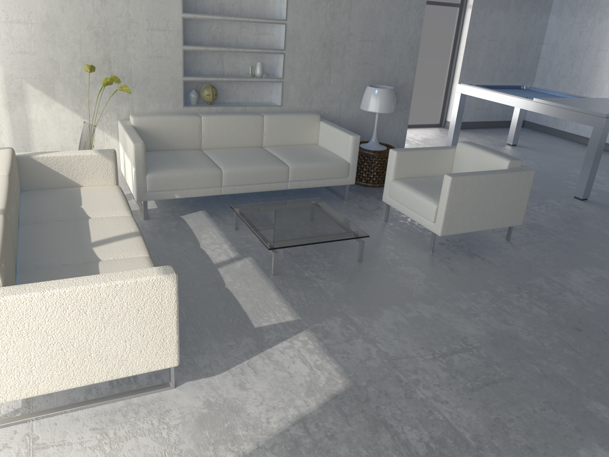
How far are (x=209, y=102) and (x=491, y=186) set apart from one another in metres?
2.57

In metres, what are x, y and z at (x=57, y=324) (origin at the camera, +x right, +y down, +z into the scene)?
(-0.89, 0.35, 1.91)

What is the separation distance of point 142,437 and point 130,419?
0.12 m

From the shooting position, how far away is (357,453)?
204cm

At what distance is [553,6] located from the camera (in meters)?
8.00

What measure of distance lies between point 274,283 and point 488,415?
1439mm

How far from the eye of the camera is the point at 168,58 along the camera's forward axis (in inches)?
173

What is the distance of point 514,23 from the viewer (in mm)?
7837

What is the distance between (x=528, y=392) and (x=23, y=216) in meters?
2.80

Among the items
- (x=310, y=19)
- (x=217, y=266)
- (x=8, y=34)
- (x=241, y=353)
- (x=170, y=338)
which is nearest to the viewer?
(x=170, y=338)

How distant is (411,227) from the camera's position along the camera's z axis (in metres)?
4.26

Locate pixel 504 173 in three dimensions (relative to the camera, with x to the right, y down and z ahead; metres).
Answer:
(1.42, -0.39, 3.74)

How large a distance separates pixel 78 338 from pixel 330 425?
105 cm

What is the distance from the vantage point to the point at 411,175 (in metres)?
4.23

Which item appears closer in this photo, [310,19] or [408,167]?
[408,167]

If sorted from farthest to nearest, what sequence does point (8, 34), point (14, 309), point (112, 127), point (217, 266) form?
point (112, 127) → point (8, 34) → point (217, 266) → point (14, 309)

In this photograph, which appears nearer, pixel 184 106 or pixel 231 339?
pixel 231 339

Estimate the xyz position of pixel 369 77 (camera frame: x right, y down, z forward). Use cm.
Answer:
(65, -151, 527)

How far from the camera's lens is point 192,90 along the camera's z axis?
4690 mm

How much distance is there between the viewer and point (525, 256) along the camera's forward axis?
3.88 m

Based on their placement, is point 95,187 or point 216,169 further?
point 216,169

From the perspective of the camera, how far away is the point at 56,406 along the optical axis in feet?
7.05

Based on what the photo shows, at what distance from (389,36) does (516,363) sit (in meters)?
3.62
